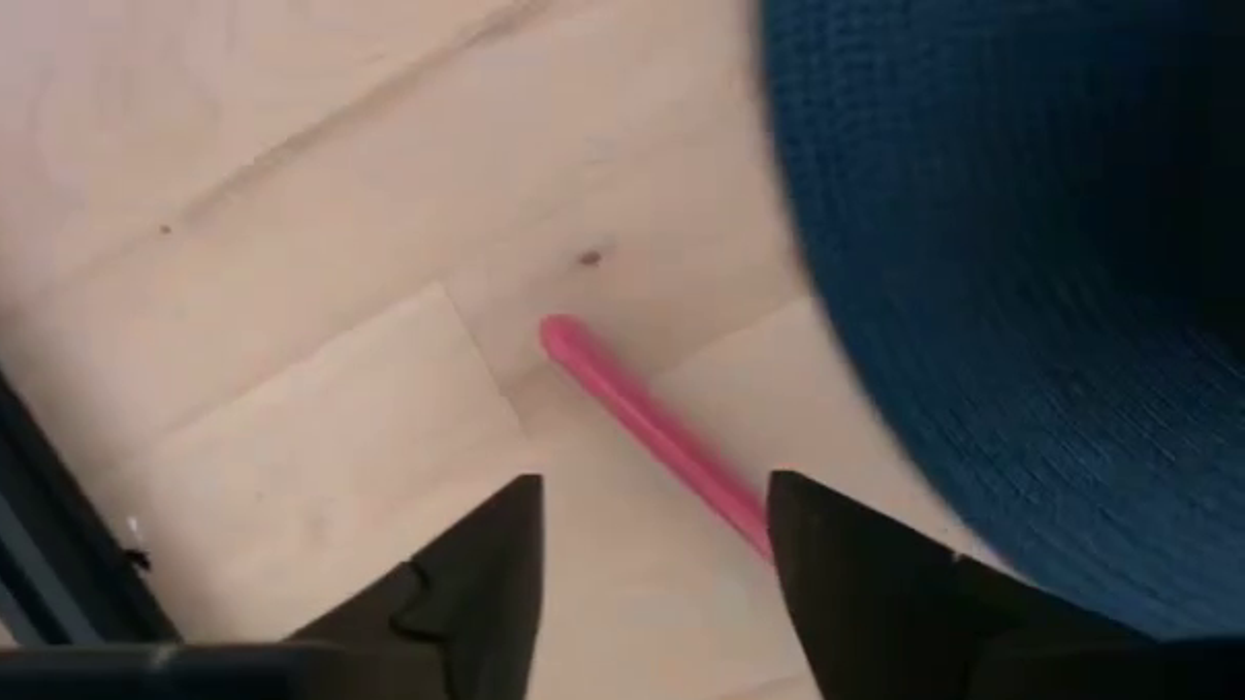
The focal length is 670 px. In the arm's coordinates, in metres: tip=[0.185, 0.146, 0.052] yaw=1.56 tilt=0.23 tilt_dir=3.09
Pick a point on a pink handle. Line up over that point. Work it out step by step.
Pink handle: at (577, 352)
Going straight down, the gripper lands at: (628, 427)
Offset right in the picture: about -0.013 m
Offset up in the picture: about 0.019 m
Picture right, in the arm's axes = (cos(yaw), sin(yaw)) = (cos(1.56), sin(1.56)) = (0.011, 1.000)
Picture up, in the arm's axes = (-sin(yaw), cos(yaw)) = (-1.000, 0.011)
Move = offset right * picture right + offset up * picture up = -0.013 * (0.011, 1.000) + 0.019 * (-1.000, 0.011) = (-0.019, -0.013) m
New position = tip + move = (0.185, 0.146) + (-0.019, -0.013) = (0.166, 0.133) m
Distance to move = sqrt((-0.019)^2 + (-0.013)^2) = 0.023 m
Lined up before the move (within 0.02 m)? 0.023 >= 0.02, so no
